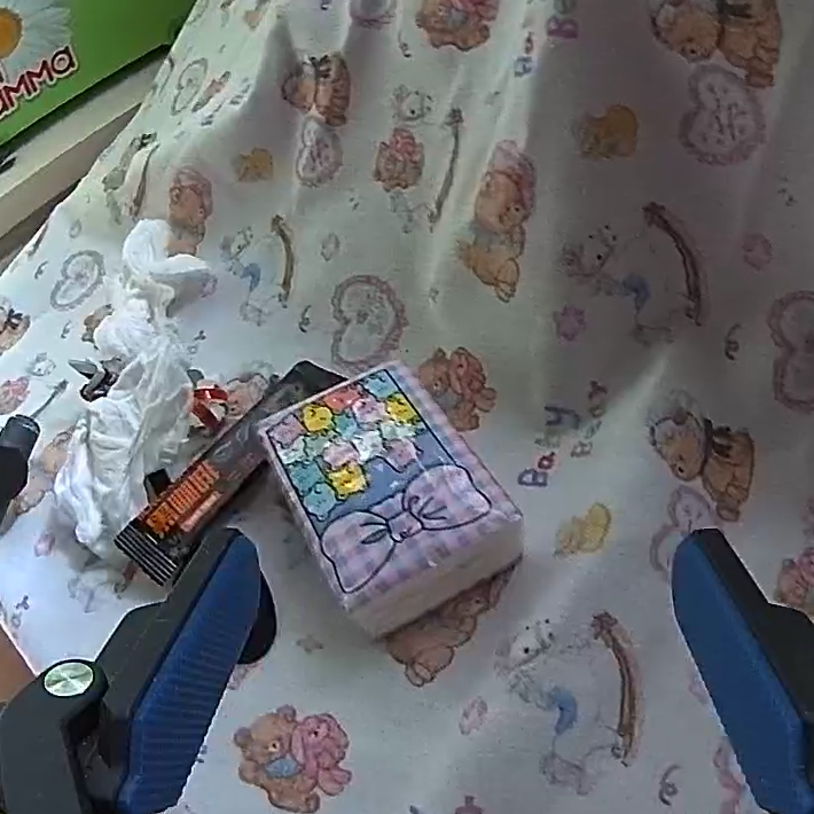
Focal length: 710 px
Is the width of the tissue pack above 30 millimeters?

Yes.

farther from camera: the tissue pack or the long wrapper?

The long wrapper.

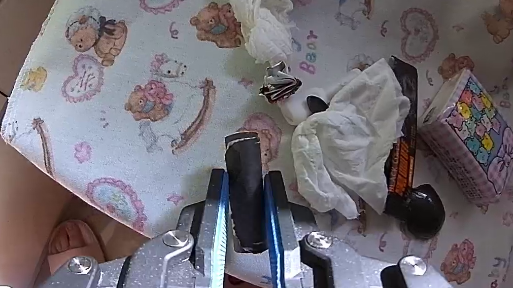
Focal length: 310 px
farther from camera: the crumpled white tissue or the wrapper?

The crumpled white tissue.

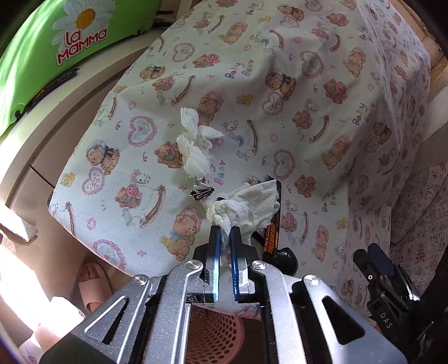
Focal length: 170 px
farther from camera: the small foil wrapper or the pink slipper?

The pink slipper.

